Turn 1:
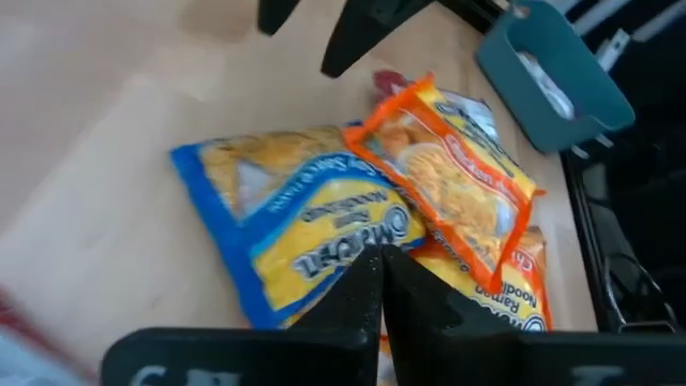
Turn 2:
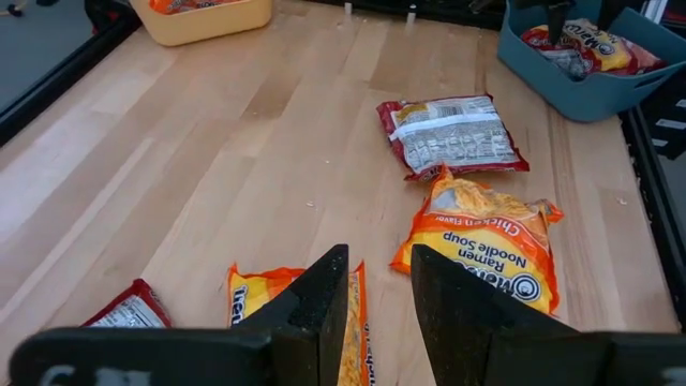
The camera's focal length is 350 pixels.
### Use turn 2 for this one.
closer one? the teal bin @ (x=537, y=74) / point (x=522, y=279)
point (x=522, y=279)

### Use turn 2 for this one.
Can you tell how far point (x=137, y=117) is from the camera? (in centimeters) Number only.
42.8

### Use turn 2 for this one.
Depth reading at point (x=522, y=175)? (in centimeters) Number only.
39.0

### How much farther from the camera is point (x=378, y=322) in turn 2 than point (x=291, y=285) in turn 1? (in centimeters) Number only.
11.4

